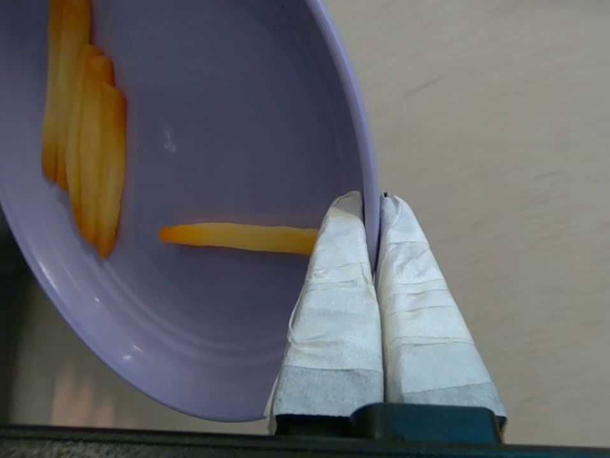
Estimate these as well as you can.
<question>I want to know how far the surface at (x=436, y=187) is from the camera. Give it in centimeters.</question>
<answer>23.5 centimetres.</answer>
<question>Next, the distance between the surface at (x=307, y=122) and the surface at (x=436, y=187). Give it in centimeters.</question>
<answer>11.1 centimetres.</answer>
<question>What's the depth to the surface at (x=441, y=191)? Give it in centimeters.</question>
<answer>23.5 centimetres.</answer>
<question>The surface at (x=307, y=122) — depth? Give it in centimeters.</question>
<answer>15.4 centimetres.</answer>
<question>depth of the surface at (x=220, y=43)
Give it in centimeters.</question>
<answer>16.3 centimetres.</answer>
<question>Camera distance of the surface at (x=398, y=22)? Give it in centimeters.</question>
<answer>22.0 centimetres.</answer>
